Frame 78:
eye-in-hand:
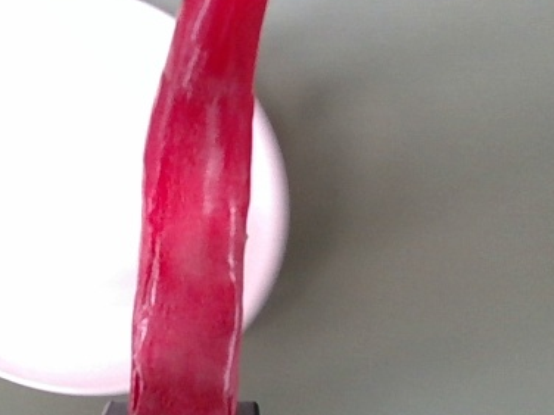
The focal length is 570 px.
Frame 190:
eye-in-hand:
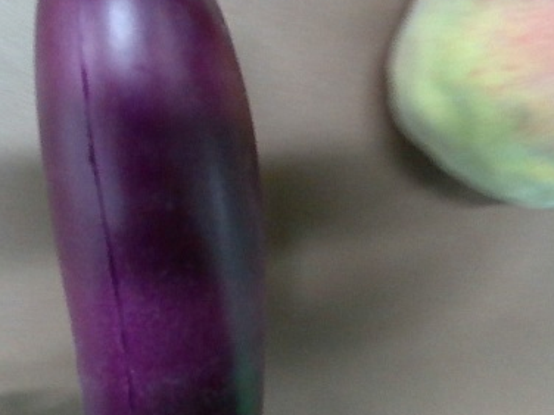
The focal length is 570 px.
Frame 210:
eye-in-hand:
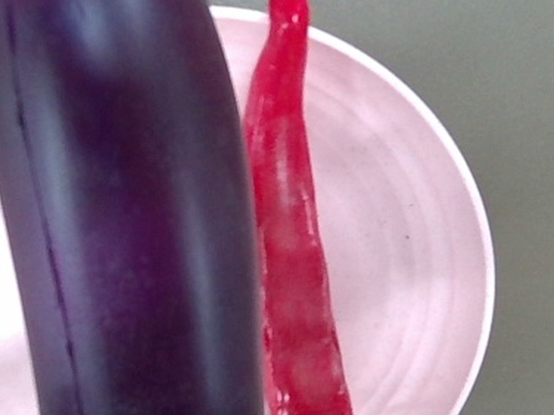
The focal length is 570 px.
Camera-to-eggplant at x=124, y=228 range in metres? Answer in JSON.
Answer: {"answer_m": 0.071}
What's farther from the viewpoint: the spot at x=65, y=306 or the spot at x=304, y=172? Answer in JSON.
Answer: {"answer": "spot at x=304, y=172"}
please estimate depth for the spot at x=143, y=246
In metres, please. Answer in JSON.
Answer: {"answer_m": 0.072}
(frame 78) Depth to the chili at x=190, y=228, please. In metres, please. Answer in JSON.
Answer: {"answer_m": 0.119}
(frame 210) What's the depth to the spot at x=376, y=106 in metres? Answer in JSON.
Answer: {"answer_m": 0.185}
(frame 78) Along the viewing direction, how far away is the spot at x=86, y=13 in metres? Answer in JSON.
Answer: {"answer_m": 0.236}
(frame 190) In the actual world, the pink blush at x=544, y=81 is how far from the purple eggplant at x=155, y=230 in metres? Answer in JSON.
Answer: {"answer_m": 0.090}
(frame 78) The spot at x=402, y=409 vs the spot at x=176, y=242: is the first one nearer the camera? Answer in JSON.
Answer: {"answer": false}
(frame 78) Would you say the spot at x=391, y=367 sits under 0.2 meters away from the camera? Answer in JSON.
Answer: {"answer": false}
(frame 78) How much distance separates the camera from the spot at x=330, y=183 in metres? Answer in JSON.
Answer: {"answer_m": 0.284}
